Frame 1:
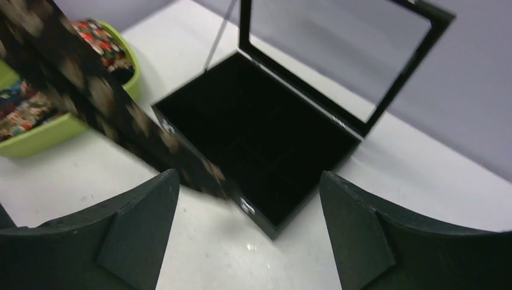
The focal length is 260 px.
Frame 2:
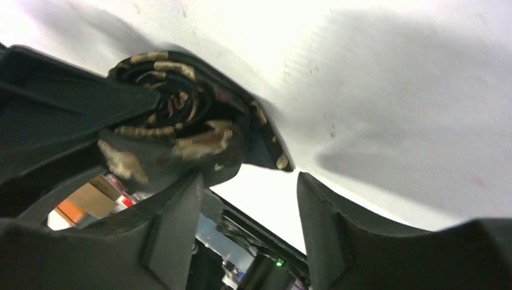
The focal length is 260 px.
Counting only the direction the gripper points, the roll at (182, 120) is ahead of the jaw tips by 1.6 centimeters.
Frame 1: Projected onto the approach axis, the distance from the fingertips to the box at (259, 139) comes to 25.7 centimeters.
